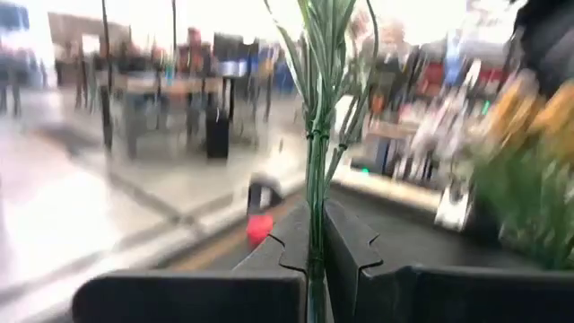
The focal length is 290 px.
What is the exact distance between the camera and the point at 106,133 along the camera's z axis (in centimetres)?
373.5

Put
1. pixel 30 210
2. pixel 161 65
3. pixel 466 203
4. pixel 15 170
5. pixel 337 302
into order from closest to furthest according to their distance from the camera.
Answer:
pixel 337 302, pixel 466 203, pixel 30 210, pixel 15 170, pixel 161 65

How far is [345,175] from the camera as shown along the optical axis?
0.820 metres

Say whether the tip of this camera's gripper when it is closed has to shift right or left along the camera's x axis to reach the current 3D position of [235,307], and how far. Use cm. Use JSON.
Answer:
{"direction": "left", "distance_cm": 1.7}

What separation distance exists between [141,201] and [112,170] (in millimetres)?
912

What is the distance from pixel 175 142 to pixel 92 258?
2598 mm

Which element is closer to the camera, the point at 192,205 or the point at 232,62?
the point at 192,205

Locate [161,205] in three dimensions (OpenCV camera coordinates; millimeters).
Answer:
(-1092, 360, 2491)

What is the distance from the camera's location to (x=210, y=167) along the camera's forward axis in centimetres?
342.2

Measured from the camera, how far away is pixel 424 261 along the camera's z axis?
48.1 centimetres

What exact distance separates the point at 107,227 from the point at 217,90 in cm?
247.6

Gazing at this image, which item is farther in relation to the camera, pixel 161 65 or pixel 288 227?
pixel 161 65

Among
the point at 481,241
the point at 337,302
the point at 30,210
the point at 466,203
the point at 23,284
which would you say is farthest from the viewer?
the point at 30,210

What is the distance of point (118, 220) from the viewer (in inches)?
87.88

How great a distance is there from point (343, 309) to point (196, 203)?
2.674m

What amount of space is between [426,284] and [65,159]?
4.168 m

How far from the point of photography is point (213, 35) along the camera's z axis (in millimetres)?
4231

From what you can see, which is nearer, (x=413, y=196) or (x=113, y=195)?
(x=413, y=196)

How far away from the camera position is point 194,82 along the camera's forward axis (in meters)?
3.815

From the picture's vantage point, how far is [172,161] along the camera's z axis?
3.518m

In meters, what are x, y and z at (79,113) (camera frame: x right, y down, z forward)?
(-3.225, -0.776, 4.429)

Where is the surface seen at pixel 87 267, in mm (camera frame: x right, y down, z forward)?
(-1210, 624, 1727)

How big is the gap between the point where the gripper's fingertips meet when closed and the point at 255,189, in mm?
568

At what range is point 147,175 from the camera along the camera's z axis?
10.040 feet

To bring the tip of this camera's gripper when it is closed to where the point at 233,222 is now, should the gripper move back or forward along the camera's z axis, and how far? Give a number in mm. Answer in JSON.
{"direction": "forward", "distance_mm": 424}

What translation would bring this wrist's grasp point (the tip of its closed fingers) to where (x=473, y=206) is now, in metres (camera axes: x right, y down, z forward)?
(0.352, 0.065, 0.454)

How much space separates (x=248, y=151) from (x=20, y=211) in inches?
97.65
